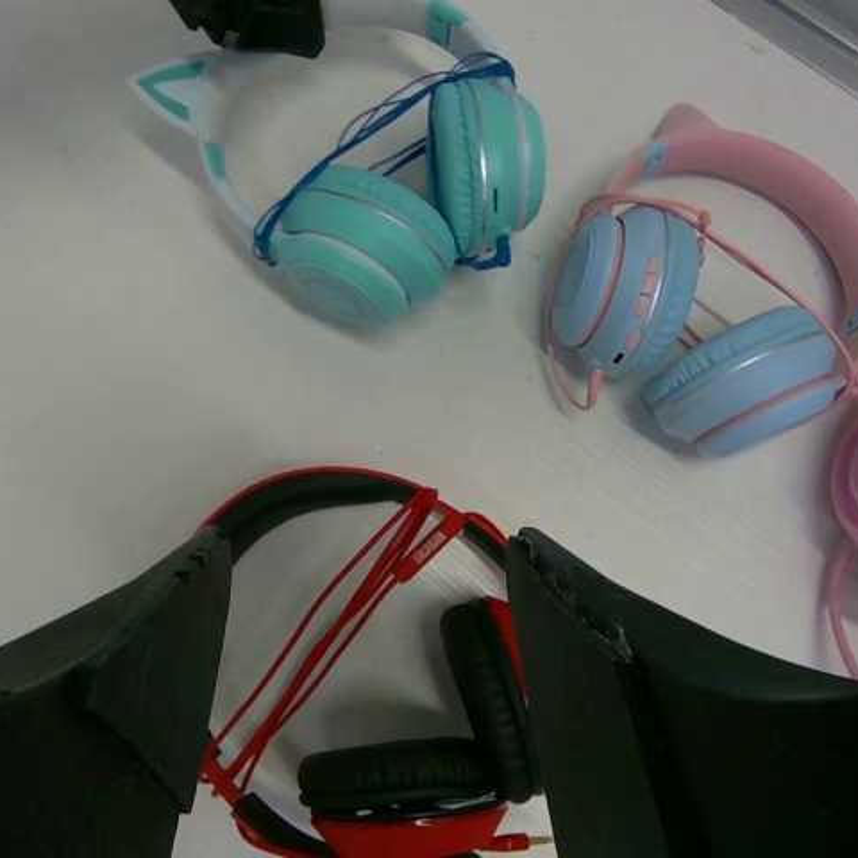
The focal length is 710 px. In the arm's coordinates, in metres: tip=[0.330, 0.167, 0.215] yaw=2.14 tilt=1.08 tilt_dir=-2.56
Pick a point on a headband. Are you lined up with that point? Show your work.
Headband: pixel (192, 90)
Spot straight below the gripper: (376, 579)
Error right in the picture ≈ -0.093 m
Error up in the picture ≈ 0.246 m
Picture right, in the arm's axes = (cos(yaw), sin(yaw)) = (cos(2.14), sin(2.14)) = (-0.539, 0.842)
Picture up, in the arm's axes = (-sin(yaw), cos(yaw)) = (-0.842, -0.539)
Move = error right × picture right + error up × picture up = -0.093 × (-0.539, 0.842) + 0.246 × (-0.842, -0.539) = (-0.157, -0.211) m
New position = tip + move = (0.330, 0.167) + (-0.157, -0.211) = (0.173, -0.044) m
Length of the move = √((-0.157)² + (-0.211)²) = 0.263 m
Lined up (within 0.02 m)? 0.263 ≥ 0.02, so no
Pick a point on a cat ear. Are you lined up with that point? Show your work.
Cat ear: pixel (683, 117)
Spot straight below the gripper: (376, 579)
Error right in the picture ≈ 0.186 m
Error up in the picture ≈ 0.270 m
Picture right, in the arm's axes = (cos(yaw), sin(yaw)) = (cos(2.14), sin(2.14)) = (-0.539, 0.842)
Picture up, in the arm's axes = (-sin(yaw), cos(yaw)) = (-0.842, -0.539)
Move = error right × picture right + error up × picture up = 0.186 × (-0.539, 0.842) + 0.270 × (-0.842, -0.539) = (-0.328, 0.011) m
New position = tip + move = (0.330, 0.167) + (-0.328, 0.011) = (0.002, 0.178) m
Length of the move = √((-0.328)² + 0.011²) = 0.328 m
Lined up (within 0.02 m)? 0.328 ≥ 0.02, so no
